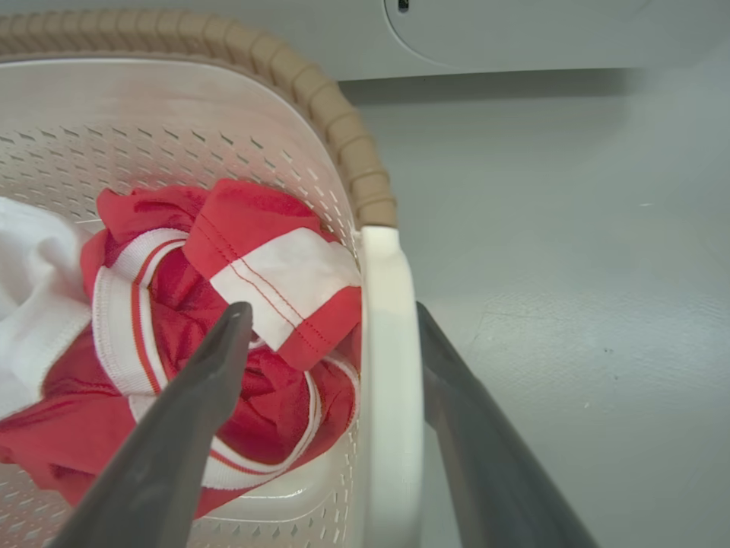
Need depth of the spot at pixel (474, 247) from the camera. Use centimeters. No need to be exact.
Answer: 23 centimeters
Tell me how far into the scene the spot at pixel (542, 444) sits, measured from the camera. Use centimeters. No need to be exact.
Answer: 21 centimeters
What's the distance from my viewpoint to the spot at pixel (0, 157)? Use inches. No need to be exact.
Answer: 7 inches
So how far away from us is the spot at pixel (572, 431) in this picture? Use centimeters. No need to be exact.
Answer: 21 centimeters
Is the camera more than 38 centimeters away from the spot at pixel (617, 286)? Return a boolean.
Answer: false
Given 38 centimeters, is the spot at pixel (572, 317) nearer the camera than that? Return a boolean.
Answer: true
